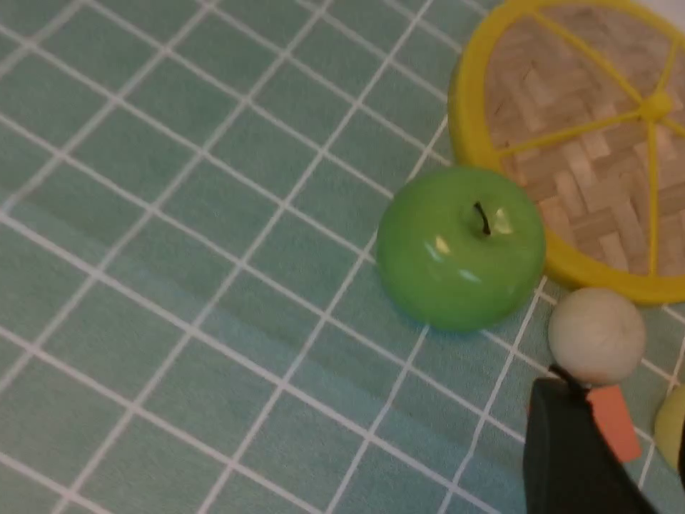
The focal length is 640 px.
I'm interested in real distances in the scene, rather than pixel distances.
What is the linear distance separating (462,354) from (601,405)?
0.07 meters

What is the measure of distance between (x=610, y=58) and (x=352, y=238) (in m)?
0.20

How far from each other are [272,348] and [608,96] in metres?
0.24

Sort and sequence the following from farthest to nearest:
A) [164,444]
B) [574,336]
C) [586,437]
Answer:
[574,336]
[164,444]
[586,437]

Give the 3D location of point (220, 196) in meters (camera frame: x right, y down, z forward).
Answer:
(-0.059, -0.029, 0.316)

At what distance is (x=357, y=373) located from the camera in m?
0.31

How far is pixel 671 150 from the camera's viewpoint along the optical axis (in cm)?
37.2

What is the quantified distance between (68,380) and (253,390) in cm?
7.4

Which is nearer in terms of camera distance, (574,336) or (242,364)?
(242,364)

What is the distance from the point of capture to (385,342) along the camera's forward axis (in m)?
0.32

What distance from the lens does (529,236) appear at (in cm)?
28.1

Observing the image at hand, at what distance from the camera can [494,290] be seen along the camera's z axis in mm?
275

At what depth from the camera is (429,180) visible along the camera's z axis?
283 mm

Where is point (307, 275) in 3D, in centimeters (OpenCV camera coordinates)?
(-1.7, 0.9, 31.5)

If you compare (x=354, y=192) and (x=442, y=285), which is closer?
(x=442, y=285)

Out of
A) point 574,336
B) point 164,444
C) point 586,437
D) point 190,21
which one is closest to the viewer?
point 586,437

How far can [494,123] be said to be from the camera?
1.167 ft

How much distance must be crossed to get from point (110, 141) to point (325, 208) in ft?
0.35

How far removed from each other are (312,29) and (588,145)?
16.9 cm

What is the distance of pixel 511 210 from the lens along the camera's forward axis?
0.28m

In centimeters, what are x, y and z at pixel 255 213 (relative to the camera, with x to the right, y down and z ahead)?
(-4.3, -2.1, 31.8)

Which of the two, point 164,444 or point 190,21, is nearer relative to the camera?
point 164,444

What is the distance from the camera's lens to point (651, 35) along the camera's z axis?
0.41 metres
